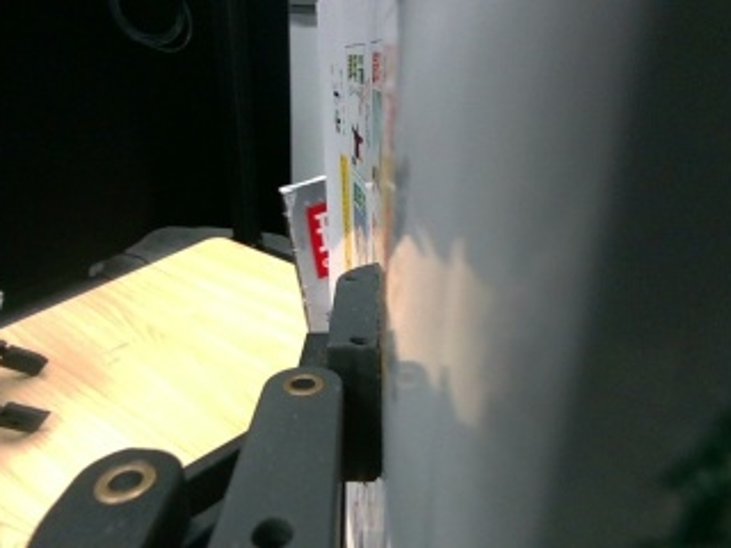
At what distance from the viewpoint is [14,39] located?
4.224 ft

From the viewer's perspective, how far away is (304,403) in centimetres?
7.8

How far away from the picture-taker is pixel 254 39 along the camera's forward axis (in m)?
1.614

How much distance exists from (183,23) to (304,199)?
5.252ft

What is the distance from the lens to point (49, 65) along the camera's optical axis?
1369 millimetres

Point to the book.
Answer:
(627,275)

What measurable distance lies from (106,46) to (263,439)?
1726 mm

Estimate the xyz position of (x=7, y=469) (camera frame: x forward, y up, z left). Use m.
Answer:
(0.452, -0.176, 0.322)

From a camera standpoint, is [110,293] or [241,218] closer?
[110,293]

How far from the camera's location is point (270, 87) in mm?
1669

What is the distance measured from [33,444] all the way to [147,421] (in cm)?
10.1

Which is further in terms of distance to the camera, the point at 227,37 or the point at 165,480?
the point at 227,37

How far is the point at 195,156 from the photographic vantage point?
1.828 metres

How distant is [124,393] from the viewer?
1.759 feet

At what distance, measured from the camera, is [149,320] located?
0.651 meters

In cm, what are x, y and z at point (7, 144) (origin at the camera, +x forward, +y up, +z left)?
(136.5, 35.2, 97.3)

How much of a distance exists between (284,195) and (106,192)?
5.191 ft

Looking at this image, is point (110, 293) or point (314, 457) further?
point (110, 293)
